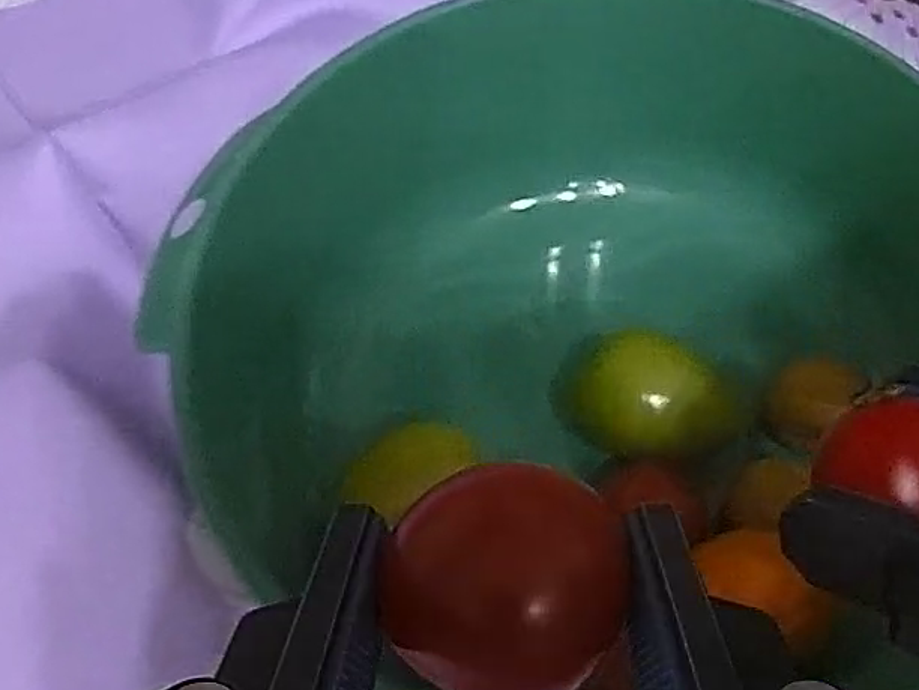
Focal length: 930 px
Question: Which of these two is further from the camera: the green bowl at (520, 173), the dark red tomato at (503, 565)?
Answer: green bowl

Question: Looking at the picture, what's the actual width of the dark red tomato at (503, 565)? Give it in cm. Just the number.
Answer: 2.9

